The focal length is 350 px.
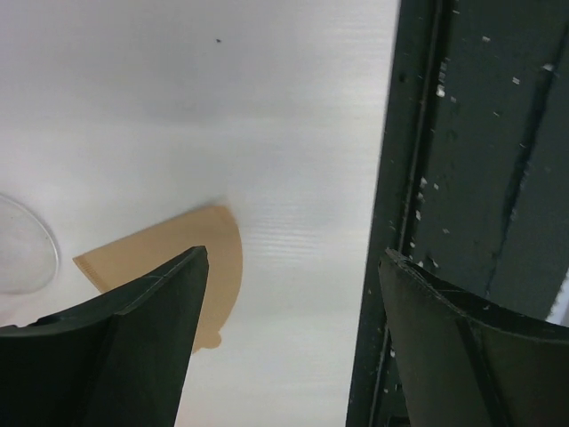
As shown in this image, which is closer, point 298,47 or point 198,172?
point 298,47

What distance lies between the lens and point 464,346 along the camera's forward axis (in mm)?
75

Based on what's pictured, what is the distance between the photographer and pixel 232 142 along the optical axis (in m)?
0.205

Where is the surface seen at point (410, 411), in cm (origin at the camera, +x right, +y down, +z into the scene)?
(3.9, 6.3, 11.1)

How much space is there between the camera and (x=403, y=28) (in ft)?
0.596

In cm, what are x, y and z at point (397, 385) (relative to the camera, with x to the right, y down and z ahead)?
(9.4, 14.8, 29.8)

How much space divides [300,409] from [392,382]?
0.086 metres

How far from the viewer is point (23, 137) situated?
0.200 meters

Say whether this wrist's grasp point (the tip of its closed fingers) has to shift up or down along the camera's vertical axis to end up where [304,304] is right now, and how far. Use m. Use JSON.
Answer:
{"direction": "down", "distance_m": 0.048}

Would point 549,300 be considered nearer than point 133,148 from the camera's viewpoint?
No

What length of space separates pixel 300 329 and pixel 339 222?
96 millimetres

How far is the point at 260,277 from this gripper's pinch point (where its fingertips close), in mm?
104

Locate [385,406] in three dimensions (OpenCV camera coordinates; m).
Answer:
(0.087, 0.173, 0.311)

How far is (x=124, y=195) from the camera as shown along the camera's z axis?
217 mm

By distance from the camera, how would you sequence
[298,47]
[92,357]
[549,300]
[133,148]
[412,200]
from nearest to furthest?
[92,357]
[298,47]
[133,148]
[412,200]
[549,300]

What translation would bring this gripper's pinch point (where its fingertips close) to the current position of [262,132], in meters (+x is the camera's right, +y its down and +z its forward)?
(-0.016, -0.066, 0.054)

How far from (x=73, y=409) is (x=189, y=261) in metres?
0.065

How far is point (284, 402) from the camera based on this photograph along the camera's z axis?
1.005 feet

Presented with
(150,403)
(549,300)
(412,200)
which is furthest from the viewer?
(549,300)

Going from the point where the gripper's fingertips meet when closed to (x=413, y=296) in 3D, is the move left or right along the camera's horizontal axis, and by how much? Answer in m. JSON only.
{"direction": "right", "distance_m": 0.037}

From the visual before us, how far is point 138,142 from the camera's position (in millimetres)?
203

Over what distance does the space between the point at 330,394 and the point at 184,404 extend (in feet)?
0.422

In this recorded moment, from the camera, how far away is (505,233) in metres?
0.232

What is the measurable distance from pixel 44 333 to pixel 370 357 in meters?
0.270

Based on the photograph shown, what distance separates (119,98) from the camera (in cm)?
19.2

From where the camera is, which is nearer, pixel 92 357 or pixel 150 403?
pixel 92 357

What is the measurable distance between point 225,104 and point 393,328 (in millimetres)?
145
